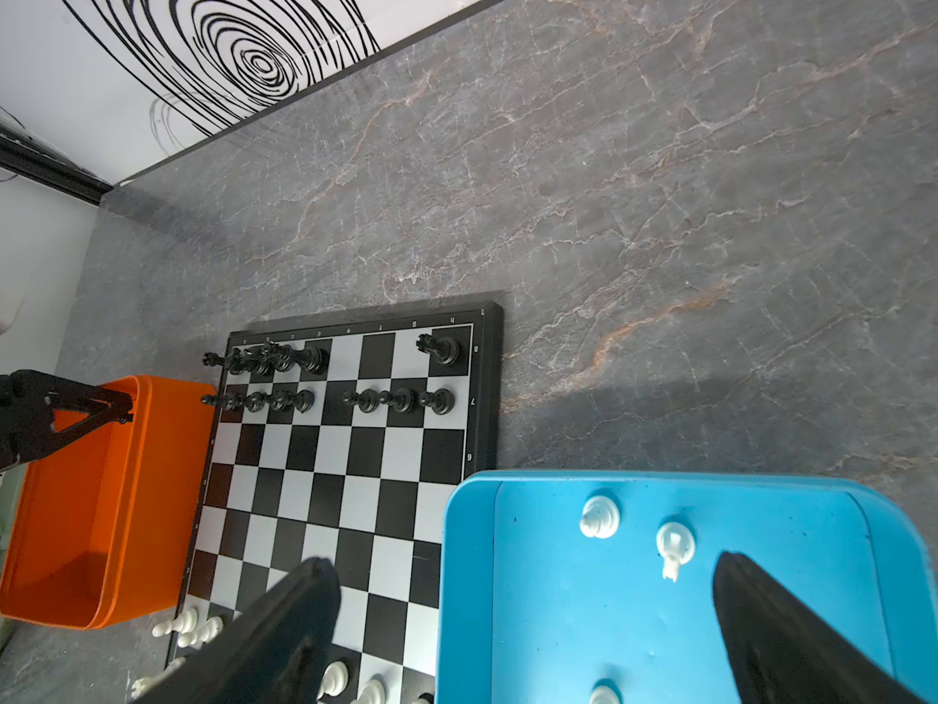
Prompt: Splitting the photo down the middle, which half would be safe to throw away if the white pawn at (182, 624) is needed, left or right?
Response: Right.

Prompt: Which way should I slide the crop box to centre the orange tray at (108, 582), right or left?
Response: Left.

